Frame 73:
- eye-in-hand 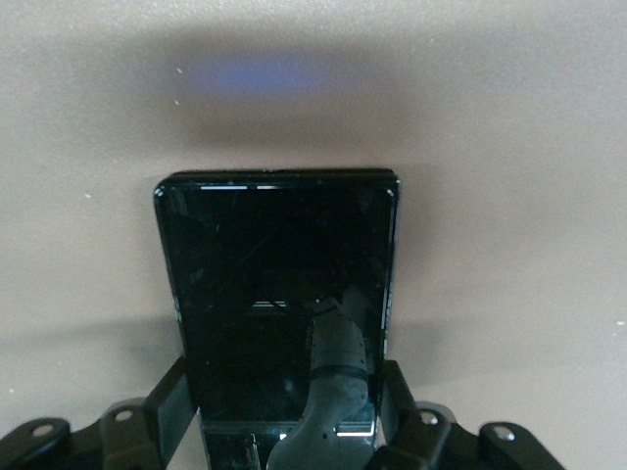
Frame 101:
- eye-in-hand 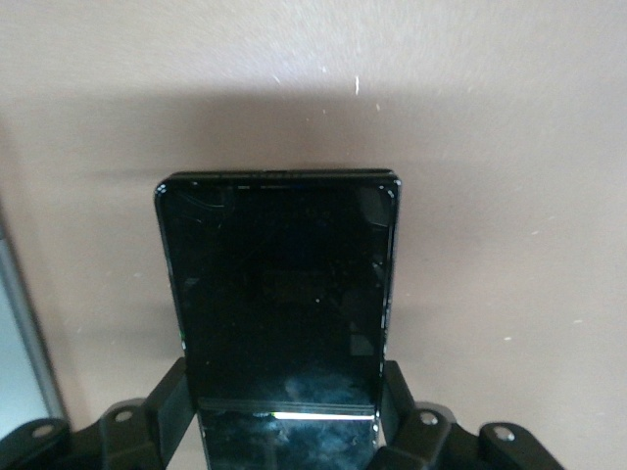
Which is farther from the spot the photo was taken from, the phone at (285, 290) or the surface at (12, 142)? surface at (12, 142)
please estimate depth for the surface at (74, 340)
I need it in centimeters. 17.8
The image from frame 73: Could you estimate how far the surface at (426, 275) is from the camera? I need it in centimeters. 13.5
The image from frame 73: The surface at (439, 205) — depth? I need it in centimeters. 12.3
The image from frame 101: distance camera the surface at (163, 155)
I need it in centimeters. 14.6
